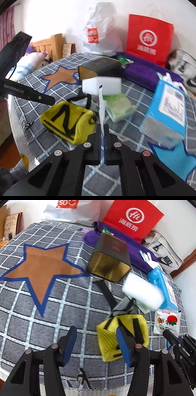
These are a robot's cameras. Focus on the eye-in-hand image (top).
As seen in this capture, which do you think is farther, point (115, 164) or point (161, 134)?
point (161, 134)

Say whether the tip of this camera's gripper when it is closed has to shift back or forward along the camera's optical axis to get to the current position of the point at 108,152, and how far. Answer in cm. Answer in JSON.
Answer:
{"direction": "back", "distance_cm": 5.8}

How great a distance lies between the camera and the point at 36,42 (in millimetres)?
1052

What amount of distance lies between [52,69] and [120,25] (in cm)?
49.6

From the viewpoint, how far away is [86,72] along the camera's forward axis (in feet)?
0.80

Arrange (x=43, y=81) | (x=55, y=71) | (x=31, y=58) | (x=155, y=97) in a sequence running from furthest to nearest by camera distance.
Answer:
(x=31, y=58), (x=55, y=71), (x=43, y=81), (x=155, y=97)

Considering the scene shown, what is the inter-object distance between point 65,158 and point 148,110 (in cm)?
14.4

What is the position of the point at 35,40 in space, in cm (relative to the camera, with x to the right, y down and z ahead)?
(-113.5, -104.8, 116.0)

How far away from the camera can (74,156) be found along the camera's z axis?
0.197ft

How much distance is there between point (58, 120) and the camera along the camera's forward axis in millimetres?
167

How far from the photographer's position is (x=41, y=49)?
1070 mm

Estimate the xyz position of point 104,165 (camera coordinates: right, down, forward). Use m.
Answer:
(0.009, 0.111, 0.123)

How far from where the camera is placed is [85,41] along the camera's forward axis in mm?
489

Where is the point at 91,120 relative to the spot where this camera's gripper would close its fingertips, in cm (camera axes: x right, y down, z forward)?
(-2.0, -0.3, 3.6)

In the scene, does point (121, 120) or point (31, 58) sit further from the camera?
point (31, 58)

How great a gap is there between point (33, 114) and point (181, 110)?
34.9 centimetres

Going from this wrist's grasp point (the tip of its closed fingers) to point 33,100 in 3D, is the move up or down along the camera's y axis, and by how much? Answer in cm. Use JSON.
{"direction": "up", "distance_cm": 4.1}

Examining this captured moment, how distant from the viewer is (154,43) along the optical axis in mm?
329

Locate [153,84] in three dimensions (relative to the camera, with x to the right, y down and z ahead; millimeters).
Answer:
(167, -44, 246)

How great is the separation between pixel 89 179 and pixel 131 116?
0.15 meters

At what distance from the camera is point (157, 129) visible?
131 mm

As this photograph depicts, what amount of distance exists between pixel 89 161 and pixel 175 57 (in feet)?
1.77

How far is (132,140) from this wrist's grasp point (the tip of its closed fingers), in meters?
0.07

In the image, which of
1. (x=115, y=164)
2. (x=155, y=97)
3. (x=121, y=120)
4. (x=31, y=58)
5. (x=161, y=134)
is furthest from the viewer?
(x=31, y=58)

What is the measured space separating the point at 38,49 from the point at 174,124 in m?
1.69

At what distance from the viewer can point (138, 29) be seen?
33.5 centimetres
